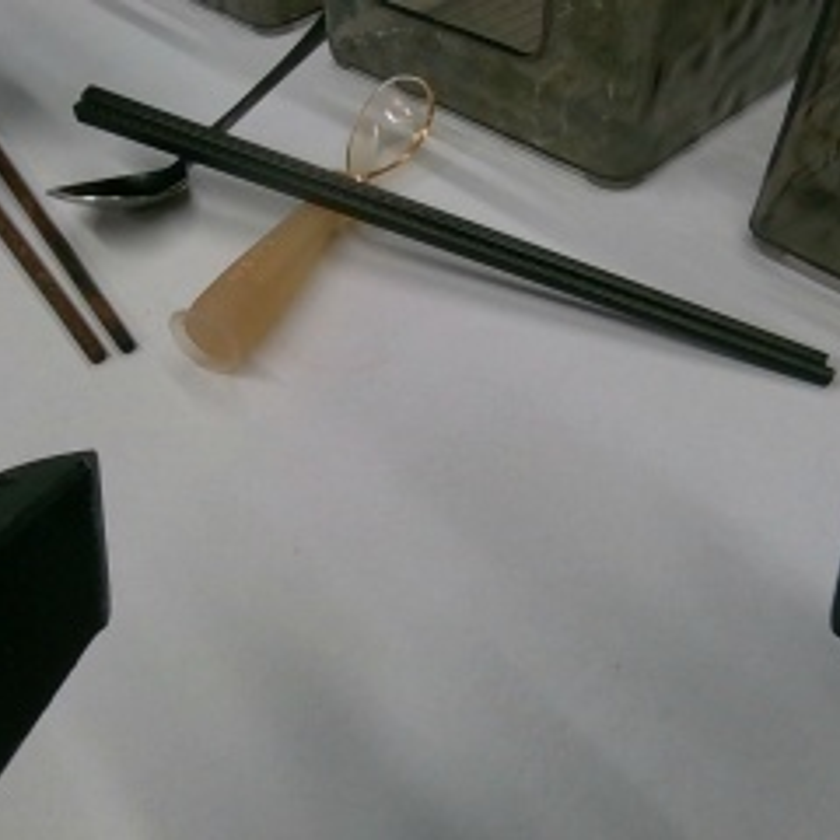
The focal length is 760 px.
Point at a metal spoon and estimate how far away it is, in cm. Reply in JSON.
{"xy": [131, 190], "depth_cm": 24.3}
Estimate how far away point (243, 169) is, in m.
0.228
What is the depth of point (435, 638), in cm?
14.9
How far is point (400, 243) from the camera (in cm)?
22.8
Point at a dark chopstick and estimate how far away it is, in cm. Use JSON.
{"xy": [110, 113], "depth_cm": 24.1}
